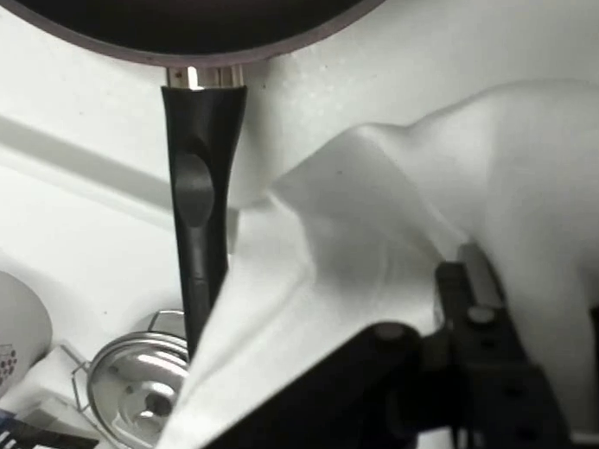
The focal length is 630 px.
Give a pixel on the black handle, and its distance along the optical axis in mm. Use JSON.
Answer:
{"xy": [201, 142], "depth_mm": 320}

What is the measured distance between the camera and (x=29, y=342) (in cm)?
44.7

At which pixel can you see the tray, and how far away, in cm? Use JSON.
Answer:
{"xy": [529, 20], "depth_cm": 31.8}

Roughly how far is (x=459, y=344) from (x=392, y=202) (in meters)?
0.058

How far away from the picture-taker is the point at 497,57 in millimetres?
328

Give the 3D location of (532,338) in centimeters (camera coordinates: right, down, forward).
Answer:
(4.7, 2.3, 12.4)

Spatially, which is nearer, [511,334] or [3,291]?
[511,334]

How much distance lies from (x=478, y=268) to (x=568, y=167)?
0.108 ft

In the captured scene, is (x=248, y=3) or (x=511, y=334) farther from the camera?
(x=248, y=3)

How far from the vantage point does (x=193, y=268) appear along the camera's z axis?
326mm

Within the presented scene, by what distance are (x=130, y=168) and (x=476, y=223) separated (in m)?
0.290

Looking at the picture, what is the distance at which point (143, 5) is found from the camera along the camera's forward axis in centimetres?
34.0

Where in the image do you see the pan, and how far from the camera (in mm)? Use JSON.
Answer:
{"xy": [201, 3], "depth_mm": 338}

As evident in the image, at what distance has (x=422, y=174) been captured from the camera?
0.536 feet

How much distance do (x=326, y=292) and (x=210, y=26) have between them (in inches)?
8.22

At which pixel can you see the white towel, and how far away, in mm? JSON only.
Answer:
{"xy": [581, 159], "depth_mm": 145}

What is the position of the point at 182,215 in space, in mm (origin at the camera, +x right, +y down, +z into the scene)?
(-56, -4, 323)

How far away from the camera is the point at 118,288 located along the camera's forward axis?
17.44 inches

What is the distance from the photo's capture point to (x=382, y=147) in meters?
0.170

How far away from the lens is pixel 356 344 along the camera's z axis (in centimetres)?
11.7
